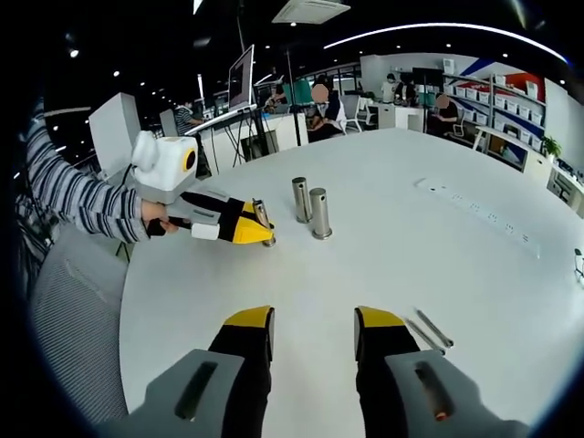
<question>what is distance of pixel x=366, y=115 to the camera
Use inches. A rough figure will do. Format: JSON</question>
<answer>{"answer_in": 122}</answer>
<question>Do you think pixel x=190, y=299 or pixel x=390, y=129 is closer to the camera? Format: JSON</question>
<answer>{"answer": "pixel x=190, y=299"}</answer>
<question>Pixel x=422, y=273 — depth, in inches? A rough figure will do. Format: JSON</question>
<answer>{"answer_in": 7}</answer>
<question>how far away is pixel x=366, y=115 from pixel x=390, y=129
Use inches. A rough figure will do. Format: JSON</question>
<answer>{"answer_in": 113}</answer>
<question>Give the depth of pixel x=254, y=273 relative to the camera. Use inches. A rough figure will do. Format: JSON</question>
<answer>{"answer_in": 9}</answer>
<question>For this image, is pixel x=393, y=97 less than 64 inches away from the camera? Format: JSON</question>
<answer>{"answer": false}</answer>
